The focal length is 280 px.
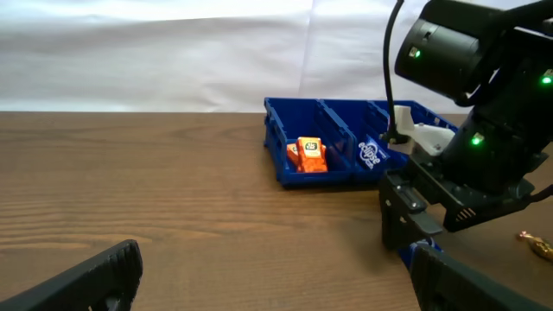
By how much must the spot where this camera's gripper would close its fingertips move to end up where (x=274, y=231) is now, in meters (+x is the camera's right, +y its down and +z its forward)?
(0.004, 0.054, 0.237)

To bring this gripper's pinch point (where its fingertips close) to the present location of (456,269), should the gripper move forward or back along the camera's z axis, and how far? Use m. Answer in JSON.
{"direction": "back", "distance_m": 0.023}

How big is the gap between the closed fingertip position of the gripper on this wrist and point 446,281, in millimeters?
52

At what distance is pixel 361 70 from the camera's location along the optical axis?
623 millimetres

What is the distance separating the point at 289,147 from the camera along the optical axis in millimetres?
432

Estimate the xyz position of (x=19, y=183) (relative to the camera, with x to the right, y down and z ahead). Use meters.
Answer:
(-0.330, 0.036, 0.364)

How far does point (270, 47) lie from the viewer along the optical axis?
1.835ft

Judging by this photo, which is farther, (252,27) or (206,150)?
(252,27)

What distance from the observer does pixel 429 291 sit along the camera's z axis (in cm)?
8.2

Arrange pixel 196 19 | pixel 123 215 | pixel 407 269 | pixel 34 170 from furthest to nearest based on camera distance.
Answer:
pixel 196 19
pixel 34 170
pixel 123 215
pixel 407 269

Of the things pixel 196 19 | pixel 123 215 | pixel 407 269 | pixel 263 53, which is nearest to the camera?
pixel 407 269

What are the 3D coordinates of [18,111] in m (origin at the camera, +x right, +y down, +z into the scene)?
(-0.489, -0.088, 0.538)

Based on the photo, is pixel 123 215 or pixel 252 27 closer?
pixel 123 215

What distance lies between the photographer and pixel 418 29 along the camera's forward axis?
22.2 centimetres

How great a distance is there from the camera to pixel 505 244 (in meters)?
0.348

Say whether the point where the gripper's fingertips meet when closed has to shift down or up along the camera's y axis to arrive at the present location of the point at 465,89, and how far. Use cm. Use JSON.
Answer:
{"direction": "up", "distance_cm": 8.7}

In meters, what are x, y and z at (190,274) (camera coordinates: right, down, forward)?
(-0.079, 0.117, 0.277)

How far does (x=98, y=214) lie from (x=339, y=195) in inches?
12.34

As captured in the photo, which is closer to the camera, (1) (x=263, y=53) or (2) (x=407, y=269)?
(2) (x=407, y=269)

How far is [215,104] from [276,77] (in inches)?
5.63

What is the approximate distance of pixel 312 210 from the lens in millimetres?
371

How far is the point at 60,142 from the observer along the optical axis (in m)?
0.458

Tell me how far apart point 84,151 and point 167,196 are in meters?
0.184

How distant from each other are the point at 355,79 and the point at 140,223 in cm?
52.4

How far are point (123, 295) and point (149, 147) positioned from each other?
1.354 ft

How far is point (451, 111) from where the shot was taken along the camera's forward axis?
0.730 m

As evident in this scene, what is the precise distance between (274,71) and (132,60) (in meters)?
0.276
